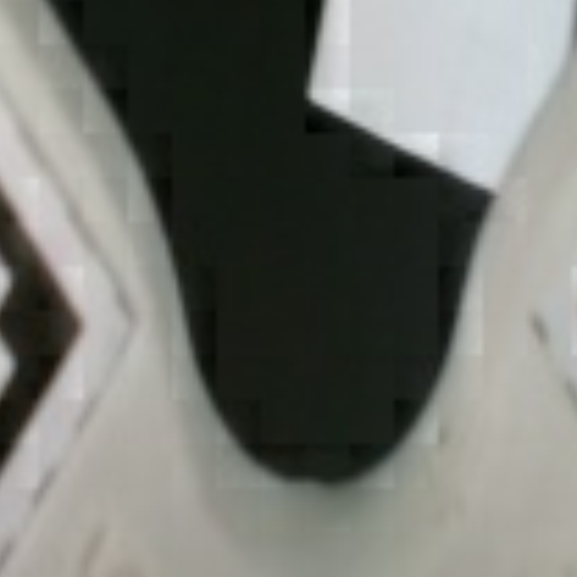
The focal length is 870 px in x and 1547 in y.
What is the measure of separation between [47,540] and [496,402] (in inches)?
1.22

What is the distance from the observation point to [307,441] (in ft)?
0.550

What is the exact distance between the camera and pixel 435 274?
6.84 inches

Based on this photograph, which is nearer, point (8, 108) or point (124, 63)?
point (8, 108)

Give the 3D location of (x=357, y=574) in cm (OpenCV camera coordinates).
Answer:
(0.5, 1.1, 6.2)

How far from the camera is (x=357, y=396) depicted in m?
0.169

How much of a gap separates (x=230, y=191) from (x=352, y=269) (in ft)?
0.085

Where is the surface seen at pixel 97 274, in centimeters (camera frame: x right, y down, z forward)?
(-1.2, -0.1, 5.6)

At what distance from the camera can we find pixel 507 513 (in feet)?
0.197

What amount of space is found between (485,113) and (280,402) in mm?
53

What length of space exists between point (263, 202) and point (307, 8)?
0.026 metres

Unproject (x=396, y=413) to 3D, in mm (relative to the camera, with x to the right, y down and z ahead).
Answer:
(21, 14, 169)

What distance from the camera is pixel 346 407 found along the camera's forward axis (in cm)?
16.9

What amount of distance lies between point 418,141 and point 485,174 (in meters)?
0.014

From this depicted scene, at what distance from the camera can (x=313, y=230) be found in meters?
0.175

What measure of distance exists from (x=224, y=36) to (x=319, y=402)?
0.048 meters

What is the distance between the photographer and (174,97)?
179 mm

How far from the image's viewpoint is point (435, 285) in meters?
0.174

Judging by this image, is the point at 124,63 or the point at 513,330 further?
the point at 124,63

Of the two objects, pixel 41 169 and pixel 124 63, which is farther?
pixel 124 63

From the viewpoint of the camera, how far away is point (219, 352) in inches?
6.70
